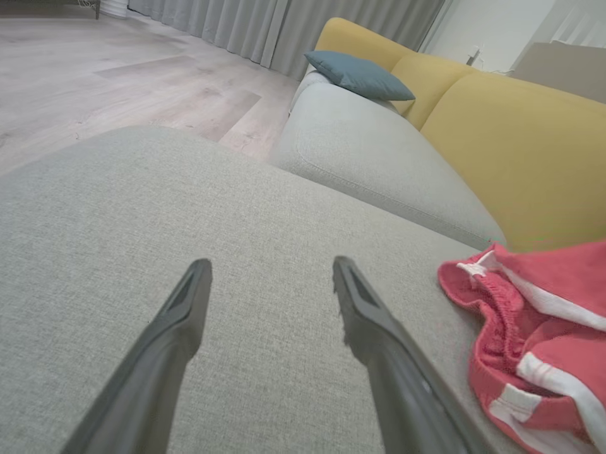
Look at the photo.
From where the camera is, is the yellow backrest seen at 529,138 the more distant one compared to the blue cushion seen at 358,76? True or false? False.
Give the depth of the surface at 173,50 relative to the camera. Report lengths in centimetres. Roughly 238.1 centimetres.
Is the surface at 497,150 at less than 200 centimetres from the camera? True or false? True.
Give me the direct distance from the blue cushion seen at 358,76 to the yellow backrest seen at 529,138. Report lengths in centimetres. Roughly 93.0 centimetres.
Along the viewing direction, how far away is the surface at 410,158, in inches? Roughly 32.5 inches.
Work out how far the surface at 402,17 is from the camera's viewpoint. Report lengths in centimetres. Roughly 320.8 centimetres.
